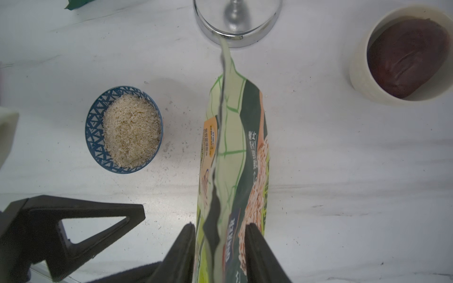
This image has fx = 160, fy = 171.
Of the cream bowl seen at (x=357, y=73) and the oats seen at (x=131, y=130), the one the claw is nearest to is the oats.
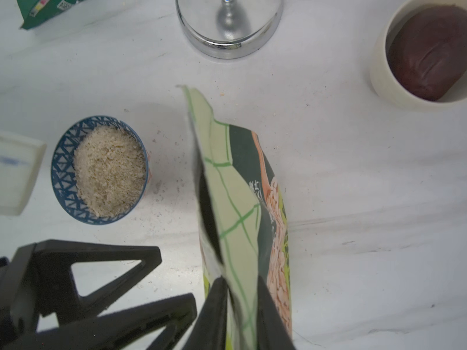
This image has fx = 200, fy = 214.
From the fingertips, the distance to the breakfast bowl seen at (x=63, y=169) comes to 25.5 centimeters.
